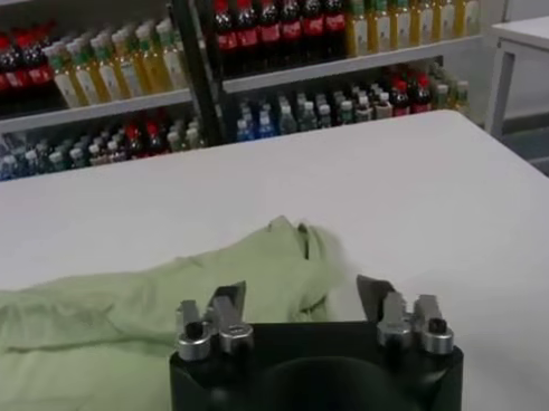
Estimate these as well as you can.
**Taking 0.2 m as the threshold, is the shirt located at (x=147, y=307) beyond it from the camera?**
yes

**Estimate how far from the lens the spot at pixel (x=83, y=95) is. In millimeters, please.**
1294 mm

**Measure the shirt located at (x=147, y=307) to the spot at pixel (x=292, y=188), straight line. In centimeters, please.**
22.4 cm

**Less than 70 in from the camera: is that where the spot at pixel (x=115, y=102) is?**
yes

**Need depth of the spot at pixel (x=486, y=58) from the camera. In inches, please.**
54.3 in

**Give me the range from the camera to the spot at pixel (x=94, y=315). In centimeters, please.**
34.4 cm

